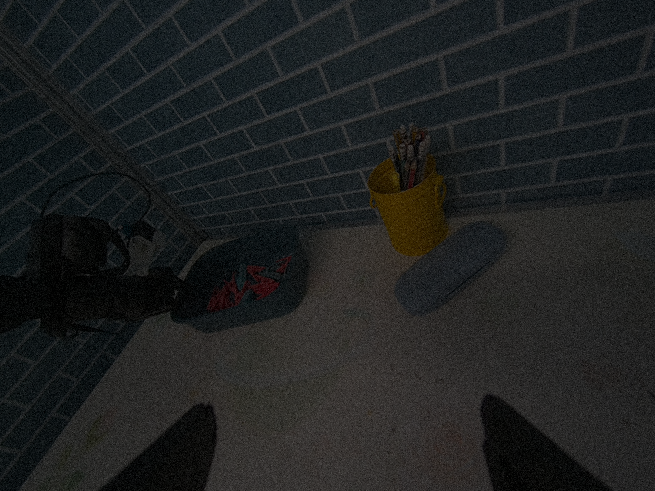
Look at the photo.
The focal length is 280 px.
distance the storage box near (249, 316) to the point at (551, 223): 47.5 centimetres
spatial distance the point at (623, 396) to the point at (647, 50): 32.0 centimetres
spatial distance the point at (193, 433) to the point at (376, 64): 41.1 centimetres
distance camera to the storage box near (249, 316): 47.4 centimetres
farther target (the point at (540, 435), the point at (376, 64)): The point at (376, 64)
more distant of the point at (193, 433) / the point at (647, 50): The point at (647, 50)
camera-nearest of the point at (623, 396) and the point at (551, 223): The point at (623, 396)
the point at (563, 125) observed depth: 34.2 centimetres
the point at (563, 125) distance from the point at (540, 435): 41.0 centimetres
